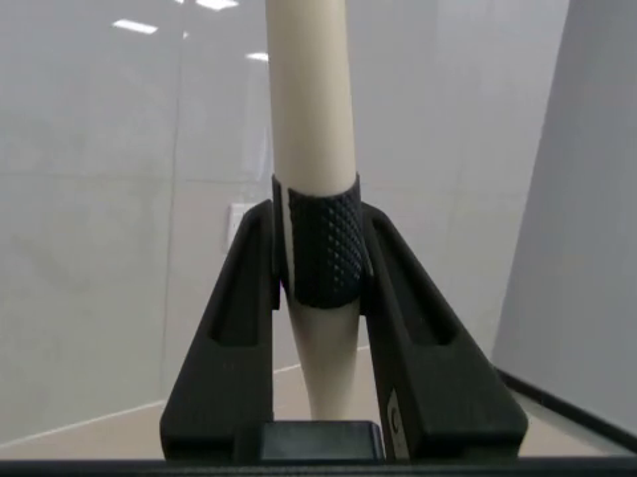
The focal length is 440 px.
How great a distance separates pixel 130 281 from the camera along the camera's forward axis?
0.685 m

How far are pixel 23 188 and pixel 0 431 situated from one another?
355 millimetres

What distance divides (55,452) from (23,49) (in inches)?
21.71

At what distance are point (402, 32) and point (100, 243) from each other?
0.596 metres

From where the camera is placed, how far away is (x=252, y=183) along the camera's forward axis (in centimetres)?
78.1

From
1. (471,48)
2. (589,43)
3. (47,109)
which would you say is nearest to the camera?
(47,109)

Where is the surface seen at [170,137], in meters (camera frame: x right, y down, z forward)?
(-0.229, -0.156, 0.668)

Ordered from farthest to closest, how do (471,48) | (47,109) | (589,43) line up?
(589,43)
(471,48)
(47,109)

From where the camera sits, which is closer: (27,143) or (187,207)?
(27,143)

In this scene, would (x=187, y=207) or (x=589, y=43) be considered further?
(x=589, y=43)

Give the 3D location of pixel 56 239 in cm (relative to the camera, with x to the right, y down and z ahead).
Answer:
(-37.3, 0.1, 60.0)

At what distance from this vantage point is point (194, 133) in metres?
0.690

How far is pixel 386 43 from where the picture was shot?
73.4 cm

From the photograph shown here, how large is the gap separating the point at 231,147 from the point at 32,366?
17.87 inches

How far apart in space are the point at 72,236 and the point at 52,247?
0.098 feet

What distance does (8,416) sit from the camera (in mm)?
603

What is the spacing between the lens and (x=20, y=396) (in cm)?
60.9

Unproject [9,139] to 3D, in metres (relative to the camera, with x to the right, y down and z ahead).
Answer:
(-0.394, -0.127, 0.536)

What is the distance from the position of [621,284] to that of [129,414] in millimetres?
1057

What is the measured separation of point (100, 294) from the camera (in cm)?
65.6

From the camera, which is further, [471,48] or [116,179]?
[471,48]

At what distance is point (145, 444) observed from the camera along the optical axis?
66.6 centimetres

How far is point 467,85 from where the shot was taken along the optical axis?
0.889 meters
